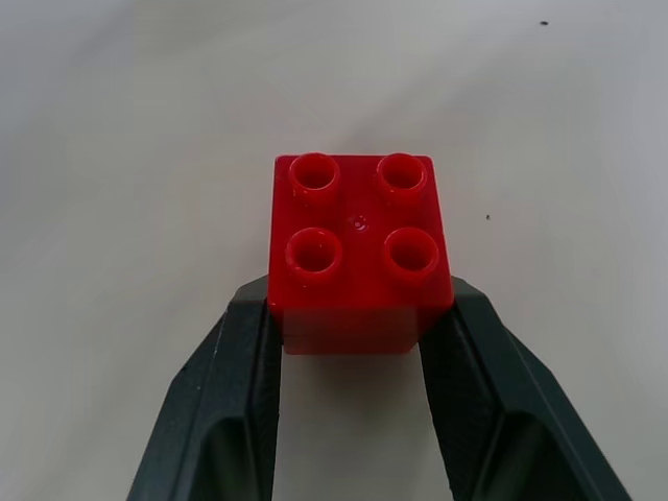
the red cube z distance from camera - 7 cm.
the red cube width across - 3 cm.
